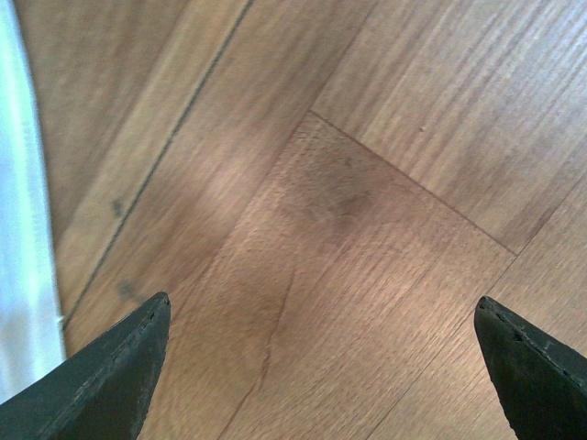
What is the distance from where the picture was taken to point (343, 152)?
0.429ft

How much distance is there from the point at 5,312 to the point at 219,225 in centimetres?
8.4

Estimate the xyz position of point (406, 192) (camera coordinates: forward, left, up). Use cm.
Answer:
(13.5, -4.2, 1.2)

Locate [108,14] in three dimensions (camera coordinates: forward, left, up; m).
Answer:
(0.117, 0.060, 0.068)

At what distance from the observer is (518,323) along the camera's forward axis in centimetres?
8.5

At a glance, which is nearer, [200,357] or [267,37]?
[267,37]

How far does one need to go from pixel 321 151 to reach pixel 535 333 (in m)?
0.083

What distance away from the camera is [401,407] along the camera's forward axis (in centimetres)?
16.0

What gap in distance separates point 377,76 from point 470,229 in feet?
0.221

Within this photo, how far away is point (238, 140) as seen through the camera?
128 millimetres

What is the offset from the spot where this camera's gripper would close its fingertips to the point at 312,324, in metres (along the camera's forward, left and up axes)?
(0.047, 0.000, -0.018)

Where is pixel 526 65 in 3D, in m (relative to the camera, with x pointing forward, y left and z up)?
(0.126, -0.082, 0.055)

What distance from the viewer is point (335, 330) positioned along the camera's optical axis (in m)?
0.148

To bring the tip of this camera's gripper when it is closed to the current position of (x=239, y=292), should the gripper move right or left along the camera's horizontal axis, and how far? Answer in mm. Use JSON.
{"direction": "left", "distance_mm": 29}

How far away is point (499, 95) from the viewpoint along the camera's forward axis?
0.128 metres

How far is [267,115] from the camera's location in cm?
12.7

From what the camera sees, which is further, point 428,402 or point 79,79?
point 428,402

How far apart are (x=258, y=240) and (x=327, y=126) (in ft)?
0.160

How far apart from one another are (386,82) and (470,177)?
47 mm

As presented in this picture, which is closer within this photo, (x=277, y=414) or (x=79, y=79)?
(x=79, y=79)

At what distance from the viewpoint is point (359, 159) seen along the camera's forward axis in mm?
132

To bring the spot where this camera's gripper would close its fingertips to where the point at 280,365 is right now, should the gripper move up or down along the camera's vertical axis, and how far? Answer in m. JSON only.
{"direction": "down", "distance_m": 0.036}

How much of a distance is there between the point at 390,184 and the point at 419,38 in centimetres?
5.0

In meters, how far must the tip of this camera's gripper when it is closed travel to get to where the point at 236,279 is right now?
0.050

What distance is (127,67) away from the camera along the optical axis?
12.1 cm
